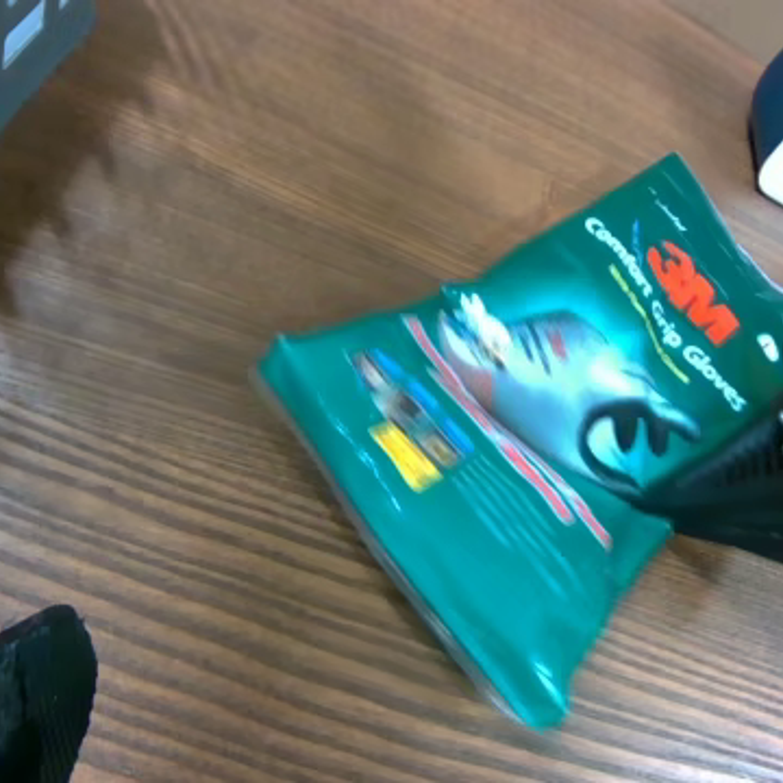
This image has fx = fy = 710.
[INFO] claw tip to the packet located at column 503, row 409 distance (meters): 0.16
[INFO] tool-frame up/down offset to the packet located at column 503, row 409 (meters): 0.05 down
